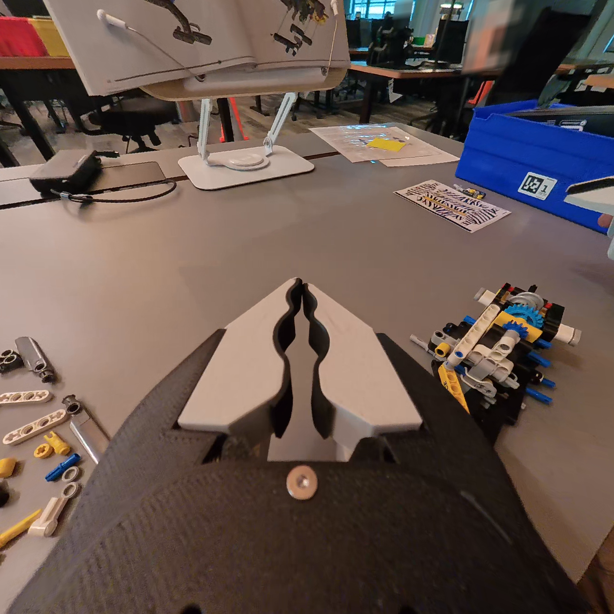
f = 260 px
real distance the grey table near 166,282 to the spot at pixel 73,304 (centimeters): 8
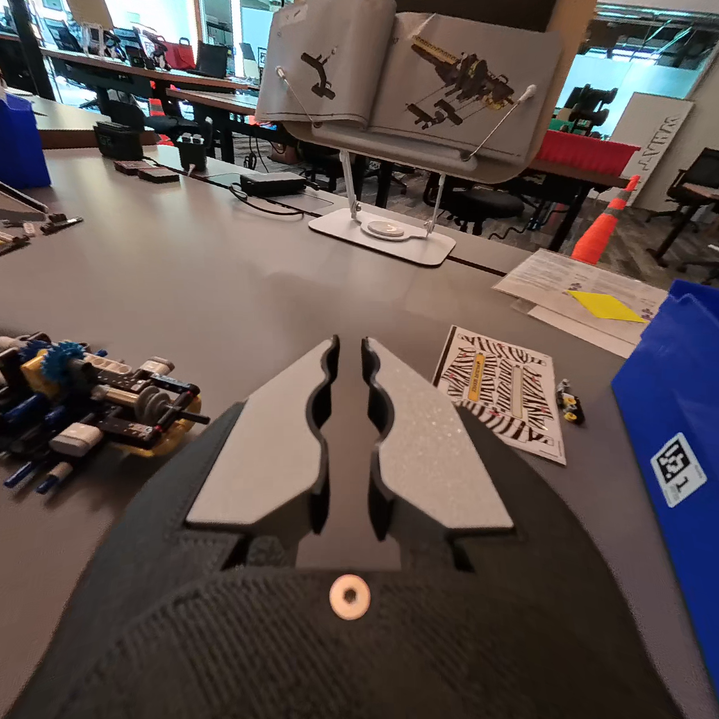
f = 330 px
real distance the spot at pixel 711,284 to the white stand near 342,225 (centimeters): 415
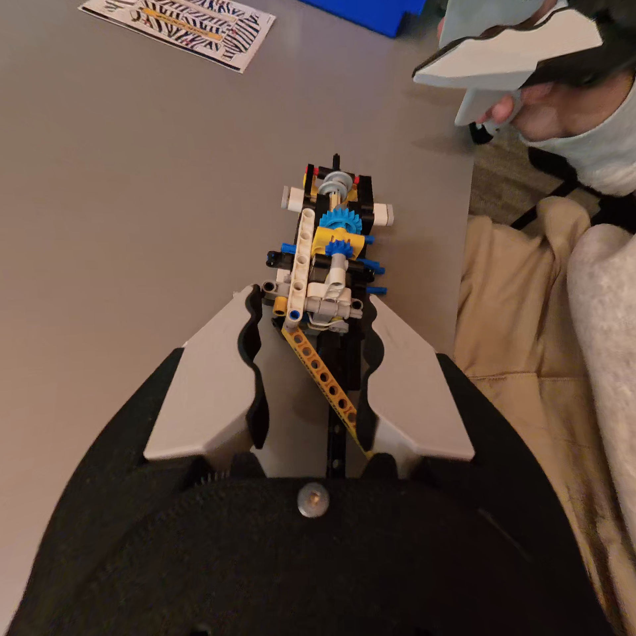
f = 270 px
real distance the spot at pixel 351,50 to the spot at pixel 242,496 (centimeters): 41
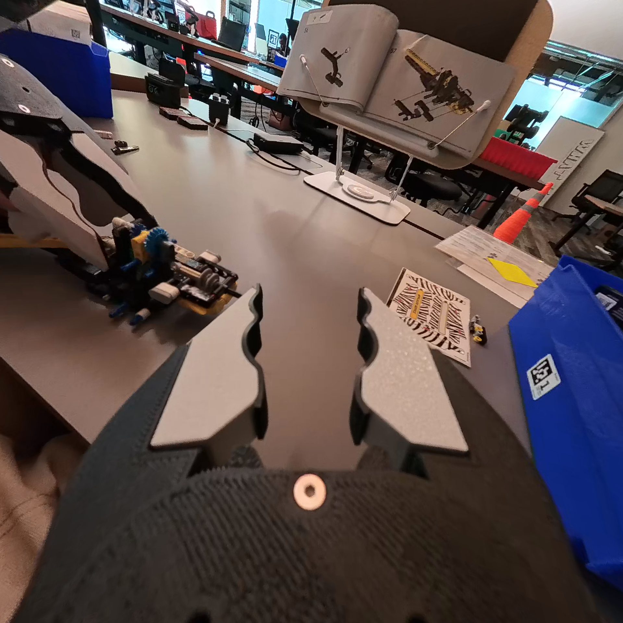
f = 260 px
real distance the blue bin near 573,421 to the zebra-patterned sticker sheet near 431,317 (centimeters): 16
